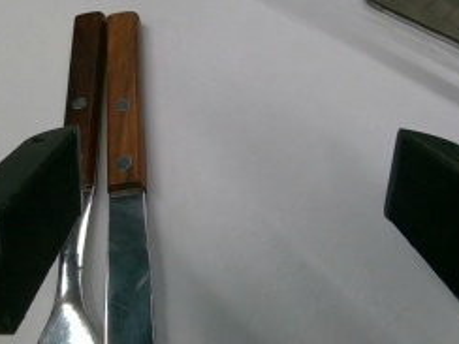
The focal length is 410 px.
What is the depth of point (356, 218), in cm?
13.4
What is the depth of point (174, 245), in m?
0.135
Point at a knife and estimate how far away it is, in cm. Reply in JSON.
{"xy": [128, 305], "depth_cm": 12.0}
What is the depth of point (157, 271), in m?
0.130
